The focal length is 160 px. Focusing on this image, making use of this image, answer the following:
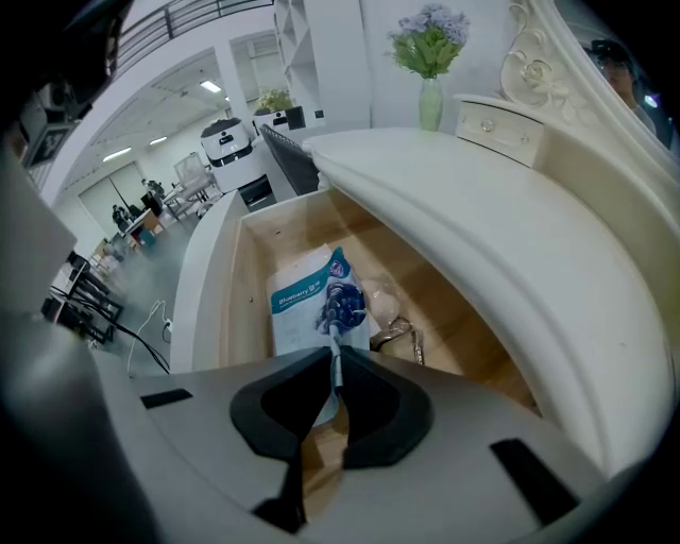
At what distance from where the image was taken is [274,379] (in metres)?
0.06

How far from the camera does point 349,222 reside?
0.869 feet

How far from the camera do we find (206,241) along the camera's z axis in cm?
14.2

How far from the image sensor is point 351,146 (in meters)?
0.18

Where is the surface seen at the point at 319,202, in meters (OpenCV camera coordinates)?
(-0.032, -0.102, 0.233)

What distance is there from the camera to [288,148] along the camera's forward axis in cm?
35.4

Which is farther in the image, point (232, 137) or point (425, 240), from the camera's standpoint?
point (232, 137)

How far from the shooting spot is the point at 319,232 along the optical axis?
0.26m

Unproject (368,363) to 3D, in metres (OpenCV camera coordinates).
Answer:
(0.015, 0.051, 0.080)

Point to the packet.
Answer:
[316,303]

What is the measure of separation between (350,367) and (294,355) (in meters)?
0.03

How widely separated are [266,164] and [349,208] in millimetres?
653

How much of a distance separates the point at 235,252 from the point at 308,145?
0.752 feet

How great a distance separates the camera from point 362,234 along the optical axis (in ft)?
0.89

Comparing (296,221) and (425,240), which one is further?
(296,221)

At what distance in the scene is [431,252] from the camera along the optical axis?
0.240 ft

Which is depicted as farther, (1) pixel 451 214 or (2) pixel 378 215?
(2) pixel 378 215

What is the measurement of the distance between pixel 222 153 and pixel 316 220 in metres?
2.19
